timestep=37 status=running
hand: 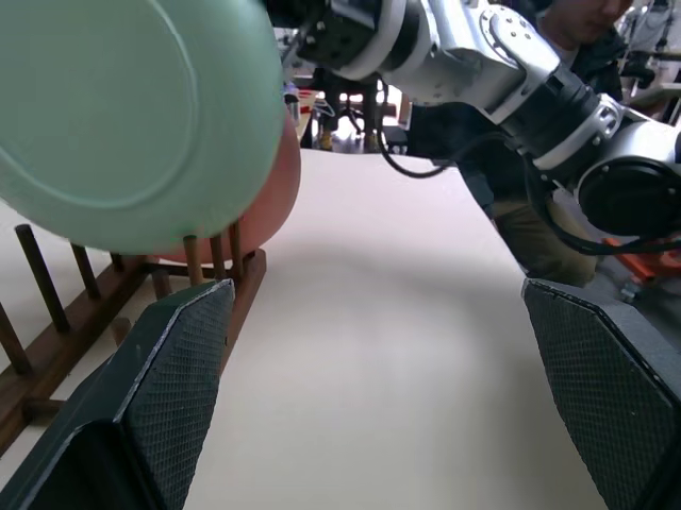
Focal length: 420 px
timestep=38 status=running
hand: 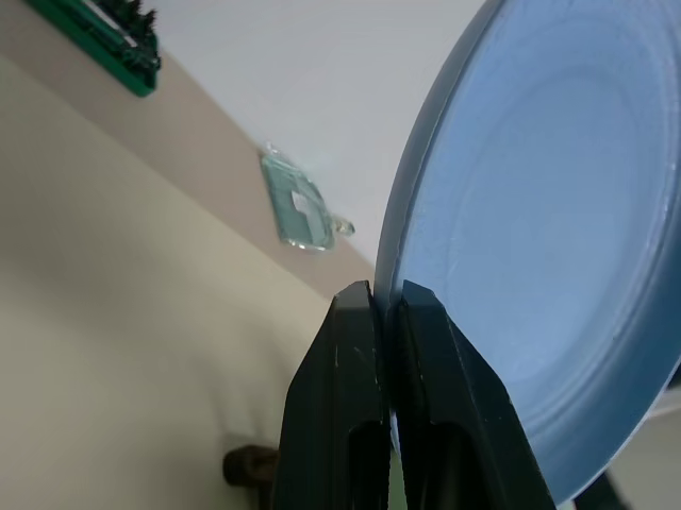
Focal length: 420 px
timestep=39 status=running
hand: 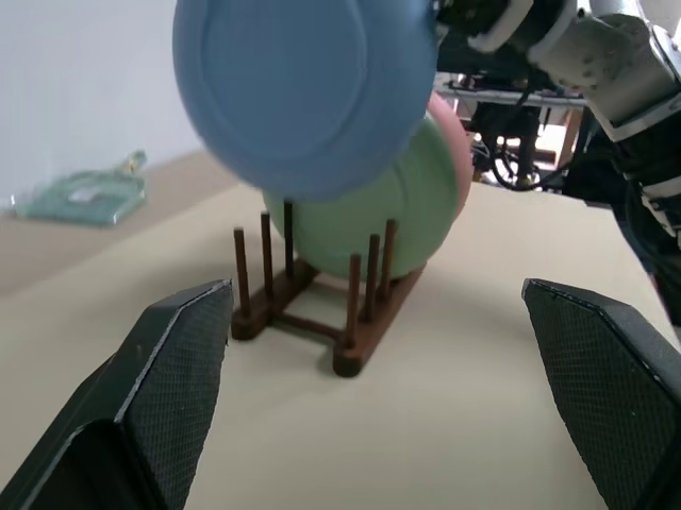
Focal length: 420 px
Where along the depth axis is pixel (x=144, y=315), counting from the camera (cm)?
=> 7.6 centimeters
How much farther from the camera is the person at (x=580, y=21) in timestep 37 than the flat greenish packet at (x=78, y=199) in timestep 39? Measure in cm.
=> 34.6 centimeters
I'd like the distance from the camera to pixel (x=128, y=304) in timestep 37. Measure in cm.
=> 32.8 centimeters
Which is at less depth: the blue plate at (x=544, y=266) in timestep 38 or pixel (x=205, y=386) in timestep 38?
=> The blue plate at (x=544, y=266) in timestep 38
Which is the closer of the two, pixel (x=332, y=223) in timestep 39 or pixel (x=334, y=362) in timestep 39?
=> Pixel (x=334, y=362) in timestep 39
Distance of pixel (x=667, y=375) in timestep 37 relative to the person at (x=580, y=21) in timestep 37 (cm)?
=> 113.1 centimeters
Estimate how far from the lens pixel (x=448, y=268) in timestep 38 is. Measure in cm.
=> 12.0 centimeters
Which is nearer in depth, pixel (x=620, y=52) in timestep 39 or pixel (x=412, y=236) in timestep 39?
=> Pixel (x=620, y=52) in timestep 39
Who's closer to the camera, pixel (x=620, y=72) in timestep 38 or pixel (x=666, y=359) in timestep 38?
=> Pixel (x=620, y=72) in timestep 38
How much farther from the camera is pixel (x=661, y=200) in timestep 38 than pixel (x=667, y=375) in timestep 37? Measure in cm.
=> 11.9 centimeters
